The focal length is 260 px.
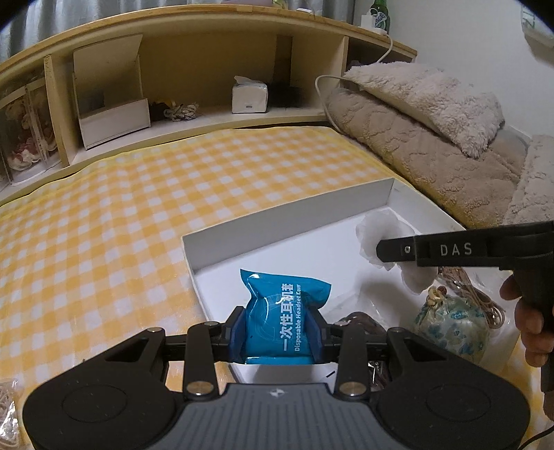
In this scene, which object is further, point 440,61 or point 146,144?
point 440,61

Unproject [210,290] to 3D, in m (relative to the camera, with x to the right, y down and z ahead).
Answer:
(-0.065, 0.037, 0.250)

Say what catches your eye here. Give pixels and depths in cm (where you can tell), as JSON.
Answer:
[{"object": "coiled cord", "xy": [464, 287]}, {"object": "blue headset-cover packet", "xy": [284, 312], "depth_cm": 14.3}, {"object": "white box", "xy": [287, 215], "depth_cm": 28.9}, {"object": "yellow checked cloth", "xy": [121, 208], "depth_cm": 32.6}, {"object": "floral pouch", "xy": [454, 322], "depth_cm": 18.5}, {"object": "tissue pack", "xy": [249, 95], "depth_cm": 56.0}]

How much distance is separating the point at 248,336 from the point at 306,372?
0.289 ft

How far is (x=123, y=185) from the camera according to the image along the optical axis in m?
0.363

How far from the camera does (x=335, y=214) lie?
328 mm

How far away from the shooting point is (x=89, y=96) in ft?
1.468

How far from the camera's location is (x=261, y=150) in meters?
0.470

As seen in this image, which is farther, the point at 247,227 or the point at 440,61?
the point at 440,61

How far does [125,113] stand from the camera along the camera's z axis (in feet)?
1.482

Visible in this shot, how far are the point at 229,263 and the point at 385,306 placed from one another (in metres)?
0.170

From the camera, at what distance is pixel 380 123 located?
1.594ft

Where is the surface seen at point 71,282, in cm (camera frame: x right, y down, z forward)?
(-23.9, 3.5, 23.1)

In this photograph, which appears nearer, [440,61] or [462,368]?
[462,368]

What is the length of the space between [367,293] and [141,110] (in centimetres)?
59.7

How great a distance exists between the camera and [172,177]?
1.274 ft

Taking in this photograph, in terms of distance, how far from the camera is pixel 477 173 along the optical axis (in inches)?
14.14

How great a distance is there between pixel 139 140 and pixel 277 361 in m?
0.528
